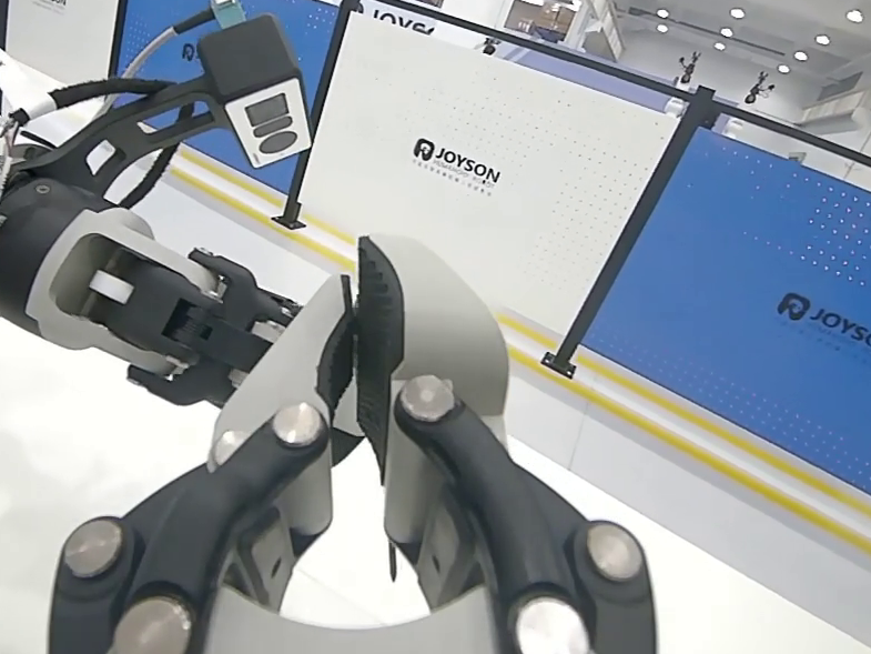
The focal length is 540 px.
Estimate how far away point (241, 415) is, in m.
0.088
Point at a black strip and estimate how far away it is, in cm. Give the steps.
Pixel: (699, 113)
Edge pixels: (555, 371), (711, 90)
Size in pixels = √((711 - 555)² + (371 - 90)²) = 321 px
True size ≈ 108.7 cm
Distance from the camera = focal length · true size / size in pixels = 540 · 108.7 / 321 = 182.9 cm
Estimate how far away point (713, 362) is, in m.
1.835
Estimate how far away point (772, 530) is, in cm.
170.0
